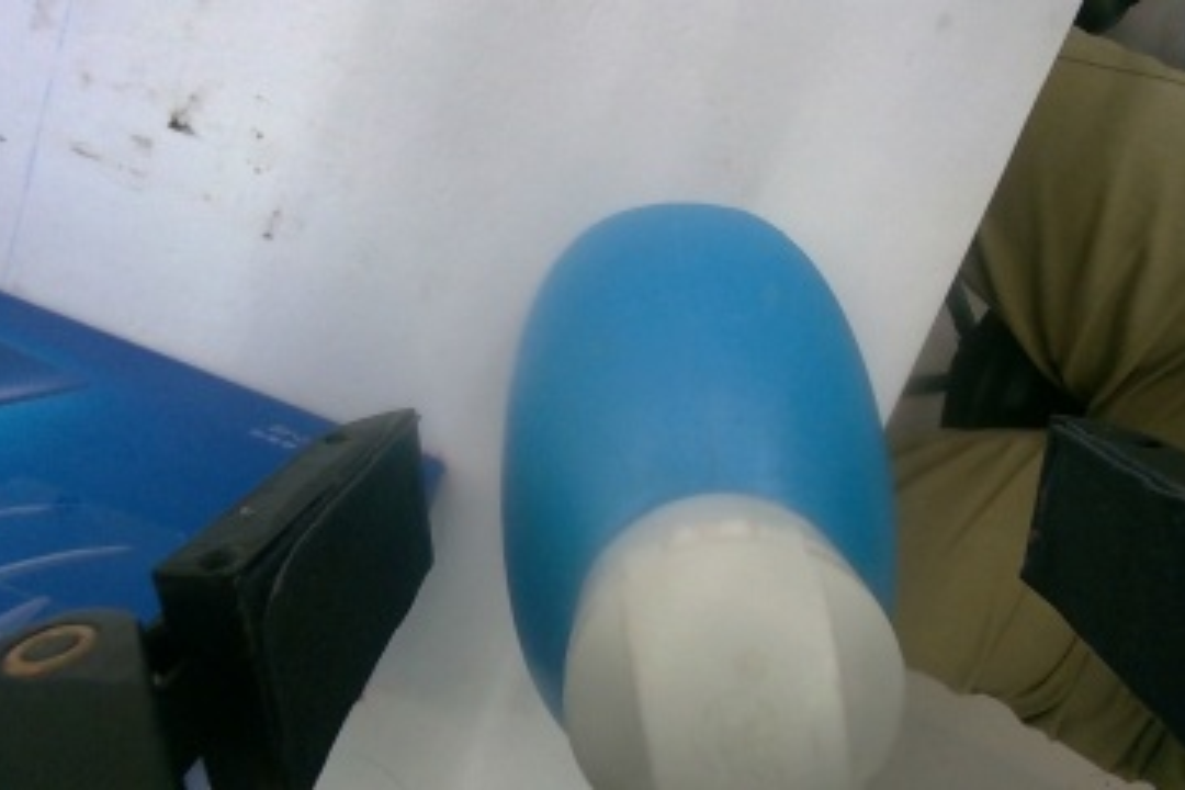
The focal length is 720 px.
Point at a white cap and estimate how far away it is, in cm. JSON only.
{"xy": [735, 683], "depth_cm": 5.9}
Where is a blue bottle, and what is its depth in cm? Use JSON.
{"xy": [699, 557], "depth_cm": 6.7}
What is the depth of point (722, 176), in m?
0.24
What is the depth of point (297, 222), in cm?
23.6
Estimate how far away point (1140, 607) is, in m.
0.08
